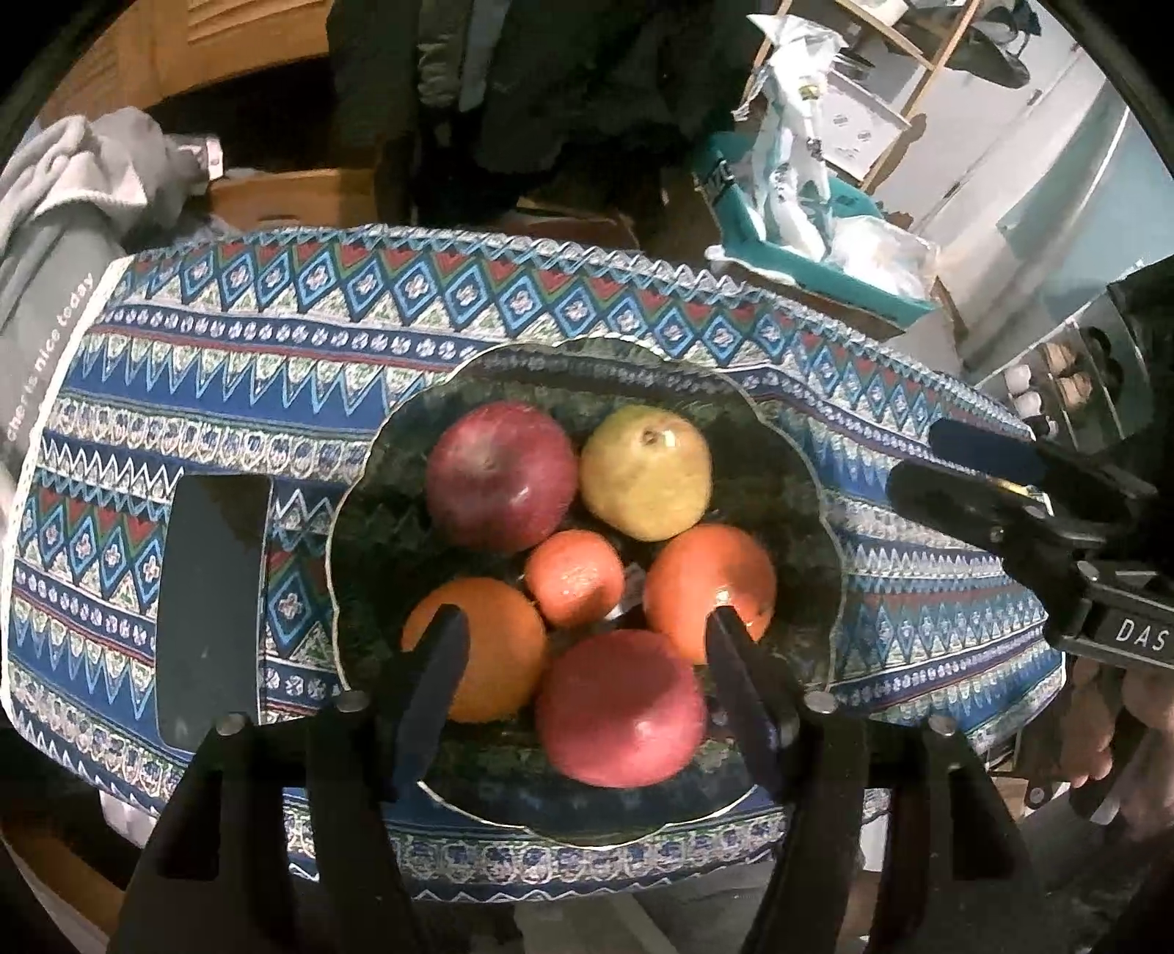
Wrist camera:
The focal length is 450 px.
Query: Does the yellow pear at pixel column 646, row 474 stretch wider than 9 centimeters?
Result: no
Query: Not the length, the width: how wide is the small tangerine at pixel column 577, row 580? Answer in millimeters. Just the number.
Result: 42
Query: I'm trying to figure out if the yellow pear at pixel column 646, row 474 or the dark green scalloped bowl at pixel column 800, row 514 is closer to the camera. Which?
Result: yellow pear
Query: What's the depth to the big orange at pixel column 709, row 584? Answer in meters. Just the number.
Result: 0.187
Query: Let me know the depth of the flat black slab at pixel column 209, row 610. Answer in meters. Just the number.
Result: 0.173
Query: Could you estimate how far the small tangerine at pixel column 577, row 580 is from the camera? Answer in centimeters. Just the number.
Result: 19.2
